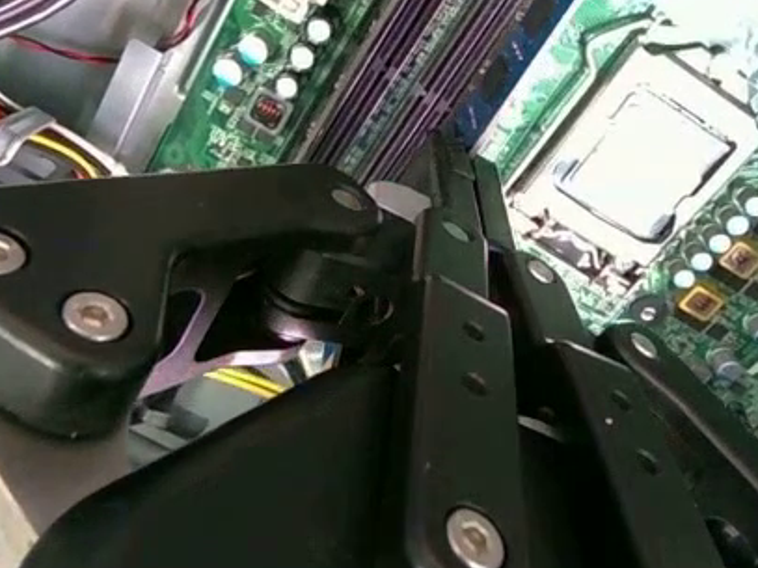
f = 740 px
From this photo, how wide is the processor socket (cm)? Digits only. 5.5
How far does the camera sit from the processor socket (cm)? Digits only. 20.4
